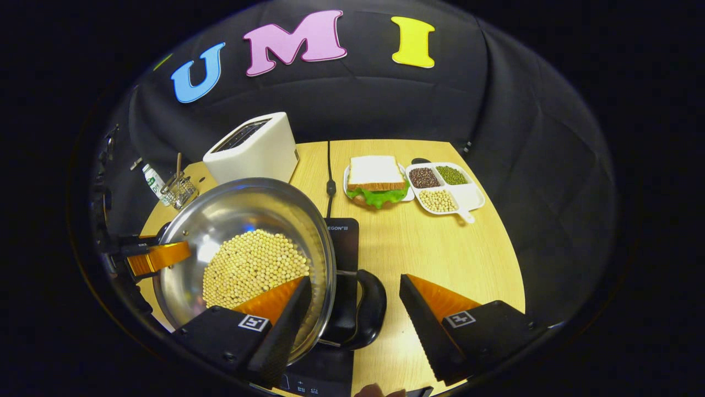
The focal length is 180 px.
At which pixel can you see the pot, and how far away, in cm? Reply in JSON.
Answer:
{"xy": [237, 215], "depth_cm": 22.8}

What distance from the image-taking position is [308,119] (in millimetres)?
585

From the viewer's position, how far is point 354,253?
0.22m

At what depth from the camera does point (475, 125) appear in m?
0.58

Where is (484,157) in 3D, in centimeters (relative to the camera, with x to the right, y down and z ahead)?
(61.7, -24.0, 62.7)

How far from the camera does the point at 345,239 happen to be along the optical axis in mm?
233

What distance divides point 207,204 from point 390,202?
305 mm

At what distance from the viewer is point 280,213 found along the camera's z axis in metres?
0.22

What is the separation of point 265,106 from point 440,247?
74.1cm

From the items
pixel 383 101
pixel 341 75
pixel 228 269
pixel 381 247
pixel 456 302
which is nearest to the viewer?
pixel 456 302

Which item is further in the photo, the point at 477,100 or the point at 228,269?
the point at 477,100

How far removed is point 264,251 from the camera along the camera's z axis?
211 mm

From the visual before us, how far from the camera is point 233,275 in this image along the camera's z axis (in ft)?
0.60

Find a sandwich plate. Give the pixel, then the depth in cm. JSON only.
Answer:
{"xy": [377, 179], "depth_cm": 30.8}

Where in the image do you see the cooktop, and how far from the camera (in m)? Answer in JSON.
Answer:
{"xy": [341, 242], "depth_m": 0.230}

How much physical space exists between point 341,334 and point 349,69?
2.416ft

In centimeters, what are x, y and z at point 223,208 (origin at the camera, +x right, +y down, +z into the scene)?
(-19.7, 0.9, 21.8)

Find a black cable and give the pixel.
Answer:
[329,166]

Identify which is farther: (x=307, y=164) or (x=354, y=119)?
(x=354, y=119)

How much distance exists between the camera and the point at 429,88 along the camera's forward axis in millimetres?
474

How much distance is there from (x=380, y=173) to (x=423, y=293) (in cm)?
25.7
